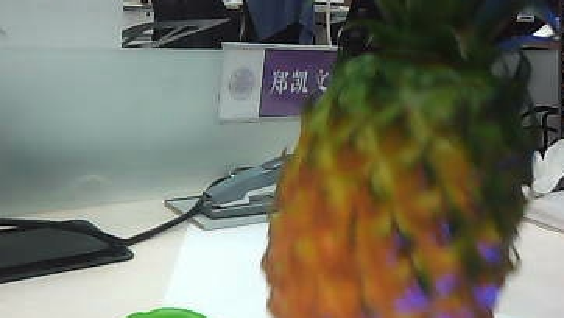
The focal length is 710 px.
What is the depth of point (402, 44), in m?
0.270
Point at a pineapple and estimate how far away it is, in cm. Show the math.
Location: (390, 257)
Edge pixels: (311, 107), (530, 154)
Apparent span = √((530 − 311)² + (154 − 107)²) = 224 px
True span ≈ 8.5 cm
Depth = focal length × true span / apparent span = 710 × 8.5 / 224 = 26.9 cm
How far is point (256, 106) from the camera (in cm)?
85.0
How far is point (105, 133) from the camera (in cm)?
76.0
